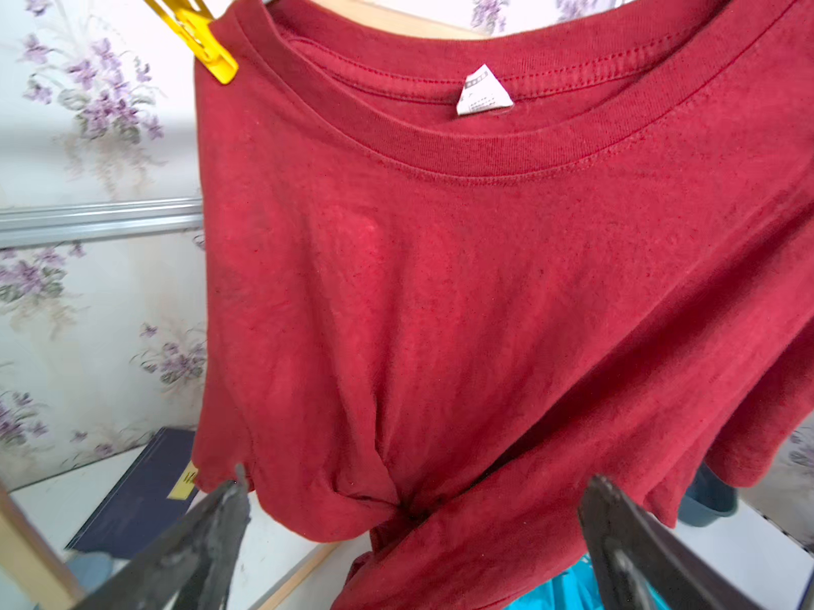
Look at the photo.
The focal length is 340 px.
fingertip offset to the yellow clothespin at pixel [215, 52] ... 99 millimetres left, then 115 millimetres up, then 141 millimetres forward
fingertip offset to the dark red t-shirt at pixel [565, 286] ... 87 millimetres right, then 5 millimetres up, then 117 millimetres forward
